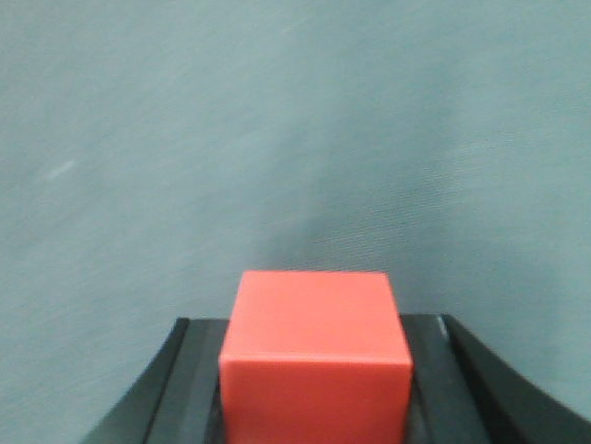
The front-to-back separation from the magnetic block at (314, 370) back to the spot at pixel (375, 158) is 16.5 cm.
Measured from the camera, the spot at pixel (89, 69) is 27.3 cm away.
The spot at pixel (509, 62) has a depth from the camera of 25.9 cm.
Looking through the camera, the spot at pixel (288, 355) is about 8.7 cm away.
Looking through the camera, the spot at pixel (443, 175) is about 24.8 cm away.
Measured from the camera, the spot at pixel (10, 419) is 23.5 cm away.
